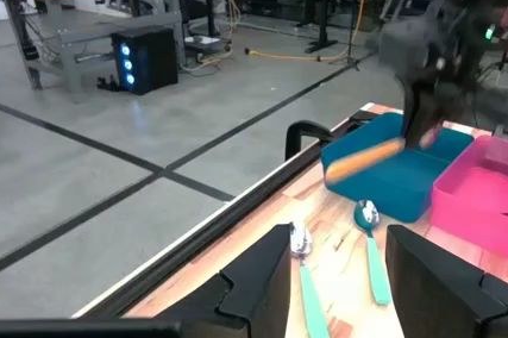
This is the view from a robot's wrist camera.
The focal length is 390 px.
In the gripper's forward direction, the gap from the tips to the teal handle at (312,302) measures 26.3 centimetres.
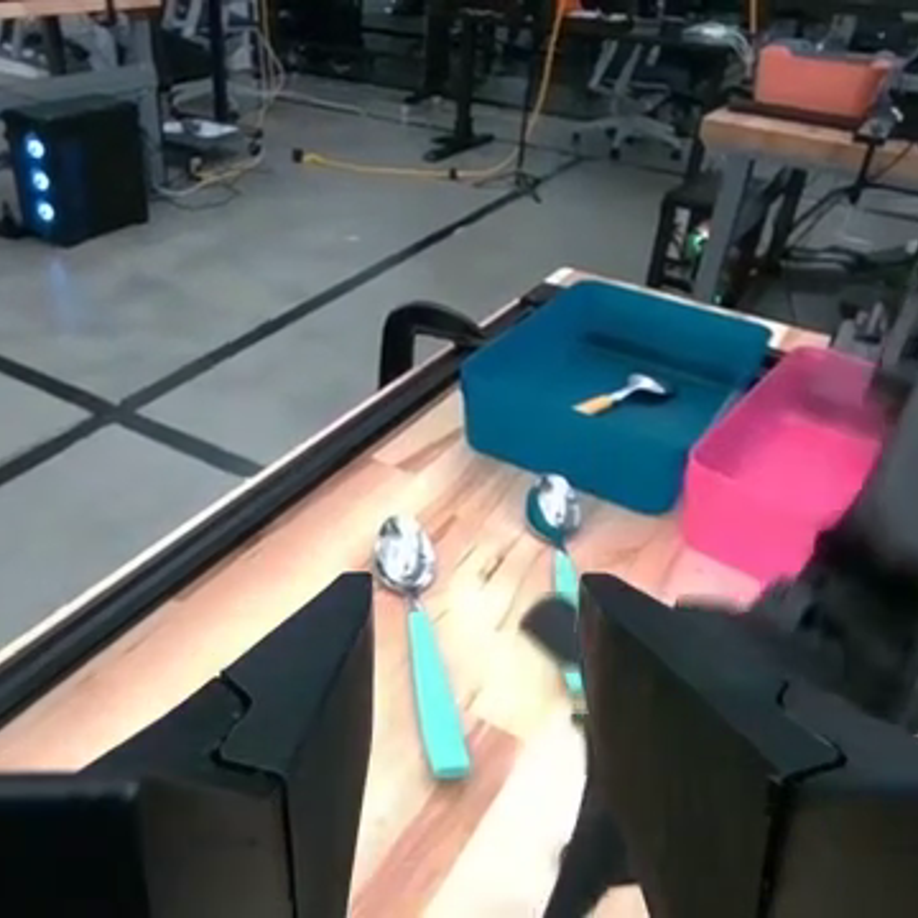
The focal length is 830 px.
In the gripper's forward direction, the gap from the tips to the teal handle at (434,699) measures 26.6 centimetres.
